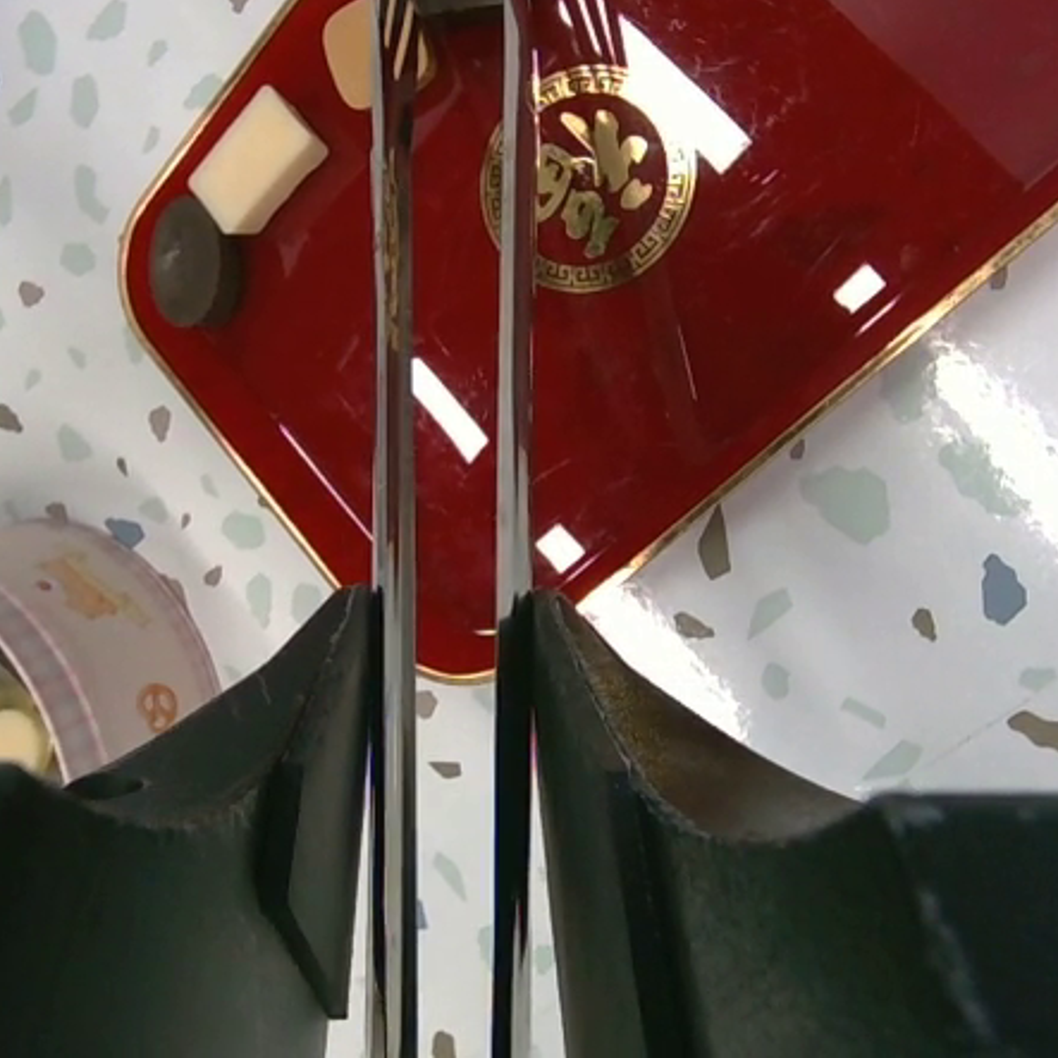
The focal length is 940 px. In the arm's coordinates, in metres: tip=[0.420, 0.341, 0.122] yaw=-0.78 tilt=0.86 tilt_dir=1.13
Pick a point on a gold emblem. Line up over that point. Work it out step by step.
Gold emblem: at (614, 175)
Going straight down, the gripper lands at: (601, 536)
Error right in the image: about 0.003 m
Error up in the image: about 0.090 m
Image right, in the arm's axes = (cos(yaw), sin(yaw)) = (cos(-0.78), sin(-0.78)) = (0.711, -0.703)
Image up, in the arm's axes = (-sin(yaw), cos(yaw)) = (0.703, 0.711)
Move = error right * image right + error up * image up = 0.003 * (0.711, -0.703) + 0.090 * (0.703, 0.711) = (0.065, 0.062) m
Goal = tip + move = (0.420, 0.341) + (0.065, 0.062) = (0.485, 0.403) m
Length of the move = sqrt(0.065^2 + 0.062^2) = 0.090 m
Lined up before moving (within 0.02 m)? 0.090 >= 0.02, so no
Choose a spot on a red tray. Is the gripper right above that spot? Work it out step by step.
Red tray: at (868, 101)
Going straight down, the gripper lands at: (601, 536)
Error right in the image: about 0.061 m
Error up in the image: about 0.101 m
Image right, in the arm's axes = (cos(yaw), sin(yaw)) = (cos(-0.78), sin(-0.78)) = (0.711, -0.703)
Image up, in the arm's axes = (-sin(yaw), cos(yaw)) = (0.703, 0.711)
Move = error right * image right + error up * image up = 0.061 * (0.711, -0.703) + 0.101 * (0.703, 0.711) = (0.114, 0.029) m
Goal = tip + move = (0.420, 0.341) + (0.114, 0.029) = (0.534, 0.370) m
Length of the move = sqrt(0.114^2 + 0.029^2) = 0.118 m
Lined up (within 0.02 m)? 0.118 >= 0.02, so no
